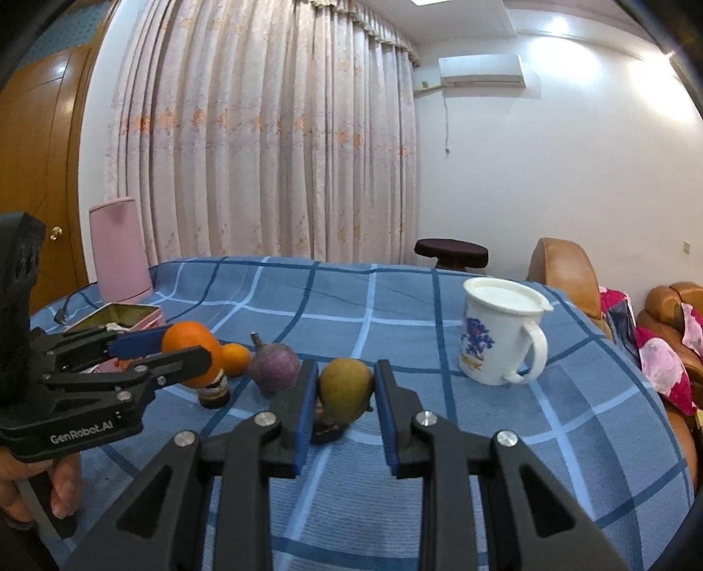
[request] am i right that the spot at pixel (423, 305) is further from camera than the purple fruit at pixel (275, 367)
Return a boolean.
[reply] true
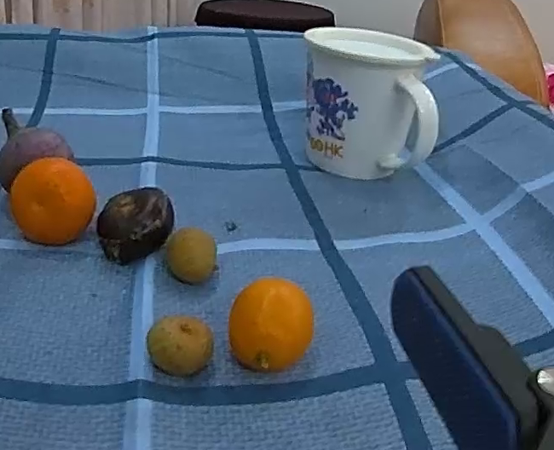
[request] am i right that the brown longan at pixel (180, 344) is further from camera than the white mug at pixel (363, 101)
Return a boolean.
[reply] false
